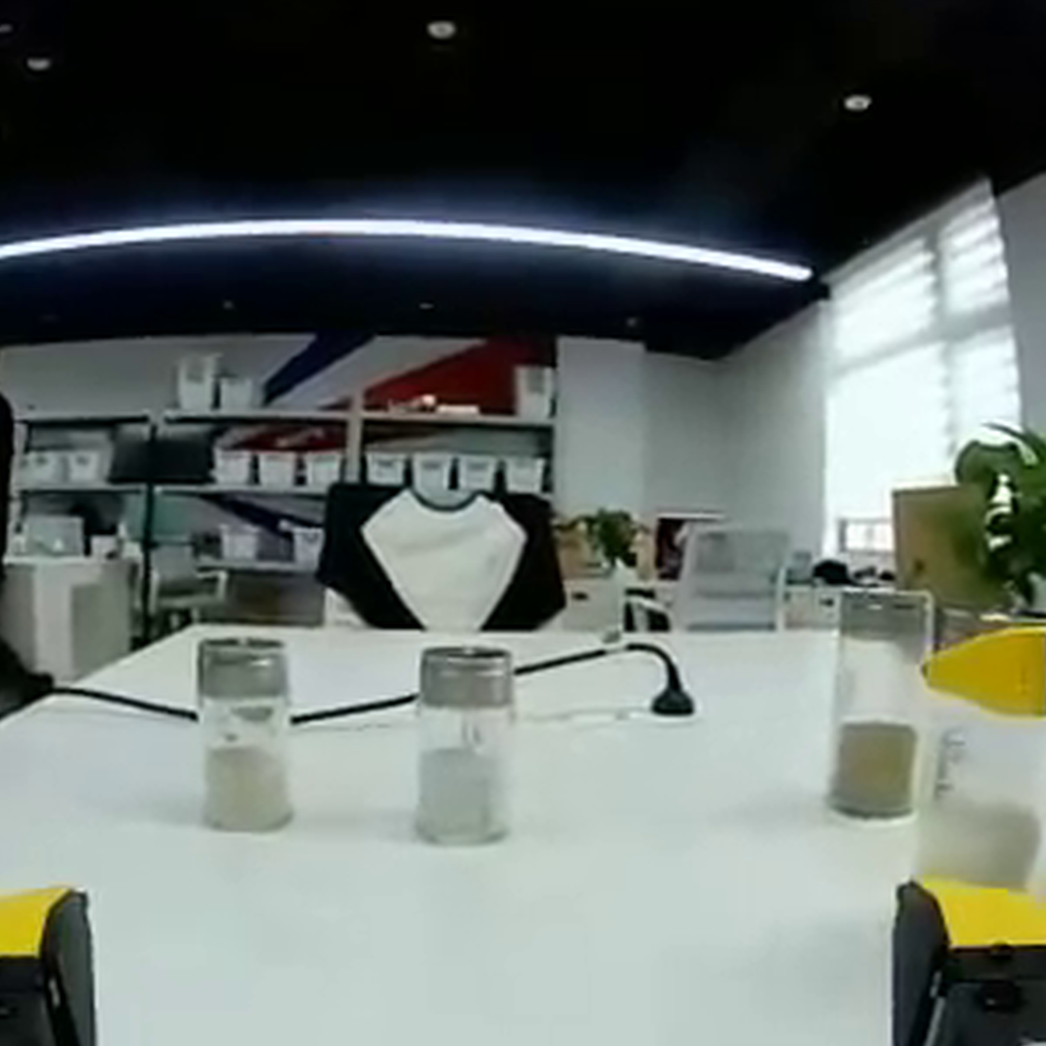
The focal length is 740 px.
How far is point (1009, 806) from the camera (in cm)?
19.0
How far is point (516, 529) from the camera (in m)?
1.428
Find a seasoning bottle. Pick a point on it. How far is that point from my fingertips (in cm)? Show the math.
Where the fingertips would meet: pixel (487, 857), depth ≈ 12.4 cm
Seasoning bottle: pixel (463, 676), depth ≈ 32.2 cm
Forward = object depth − fingertip depth = 32.2 − 12.4 = 19.8 cm
Right of the fingertips ≈ -1.4 cm
Down from the fingertips ≈ -0.5 cm
Straight-line distance = √(forward² + right² + down²) = √(19.8² + (-1.4)² + (-0.5)²) = 19.9 cm
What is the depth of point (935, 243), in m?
2.900
